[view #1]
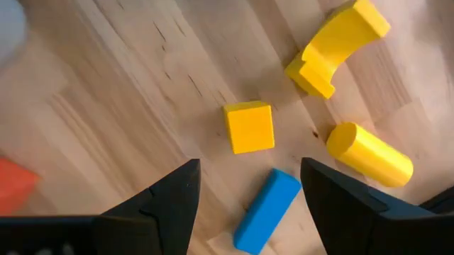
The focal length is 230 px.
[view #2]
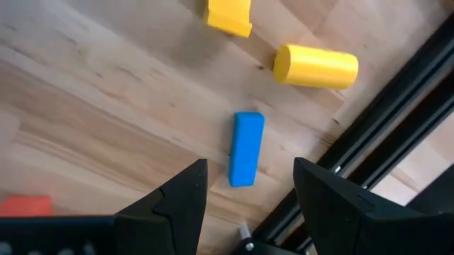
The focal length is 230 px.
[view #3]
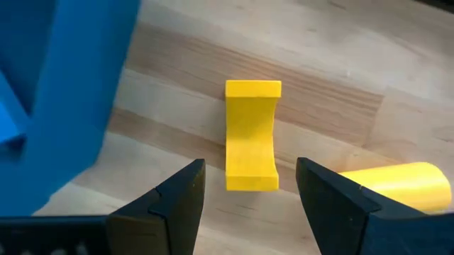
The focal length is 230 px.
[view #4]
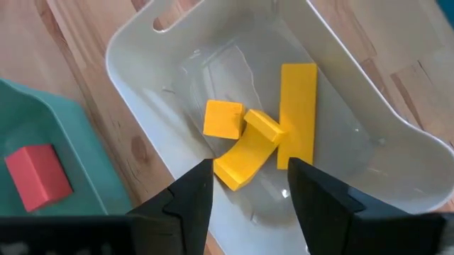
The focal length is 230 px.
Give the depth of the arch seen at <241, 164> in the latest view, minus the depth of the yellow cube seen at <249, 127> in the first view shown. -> 1.7 inches
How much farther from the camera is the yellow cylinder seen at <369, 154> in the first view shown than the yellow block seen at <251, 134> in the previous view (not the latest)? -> 1.0 inches
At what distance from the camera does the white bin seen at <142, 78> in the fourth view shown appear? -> 7.3 inches
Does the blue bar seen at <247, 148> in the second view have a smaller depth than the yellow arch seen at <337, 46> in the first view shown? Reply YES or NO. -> NO
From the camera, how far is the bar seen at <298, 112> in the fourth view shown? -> 7.5 inches
